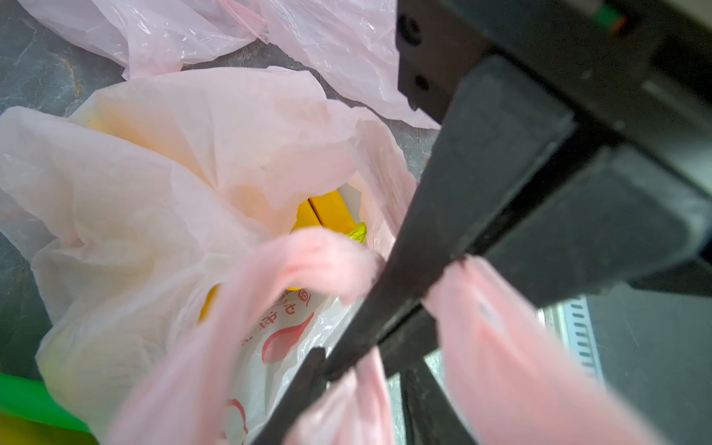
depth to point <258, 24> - 33.5 cm
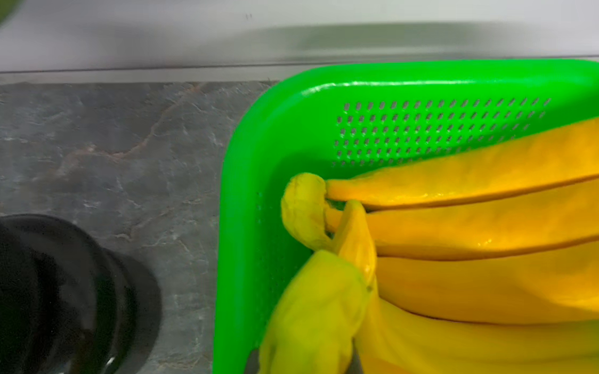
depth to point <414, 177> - 22.3 cm
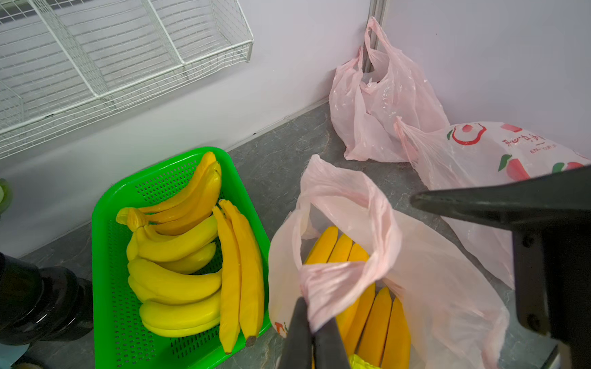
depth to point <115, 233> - 45.2 cm
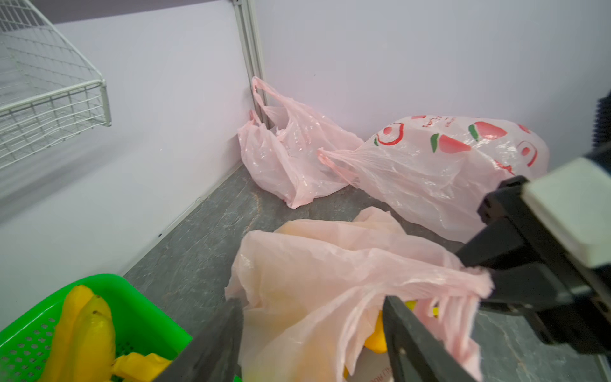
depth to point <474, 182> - 35.7 cm
